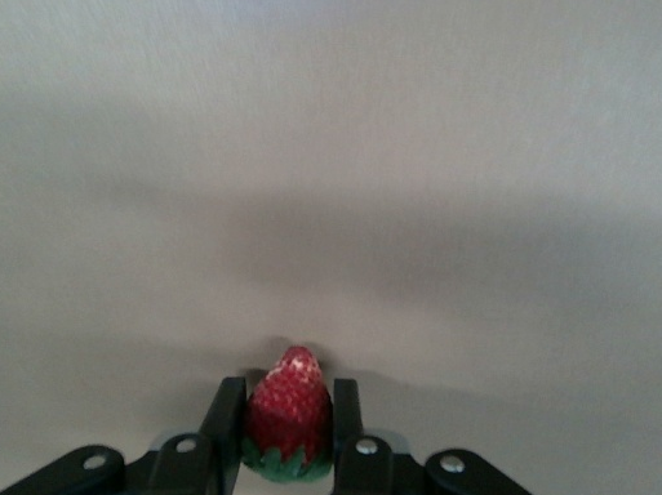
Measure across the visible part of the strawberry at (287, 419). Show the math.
Actual span ≈ 3.7 cm
Edge pixels: (287, 349), (287, 481)
Apparent span = 481 - 349 = 132 px
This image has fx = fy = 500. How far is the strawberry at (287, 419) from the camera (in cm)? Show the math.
Depth = focal length · actual span / apparent span = 500 · 3.7 / 132 = 14.0 cm
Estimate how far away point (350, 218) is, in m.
0.155
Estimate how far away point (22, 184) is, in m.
0.152
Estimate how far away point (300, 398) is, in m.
0.142
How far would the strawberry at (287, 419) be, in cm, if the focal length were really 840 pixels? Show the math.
Depth = focal length · actual span / apparent span = 840 · 3.7 / 132 = 23.5 cm
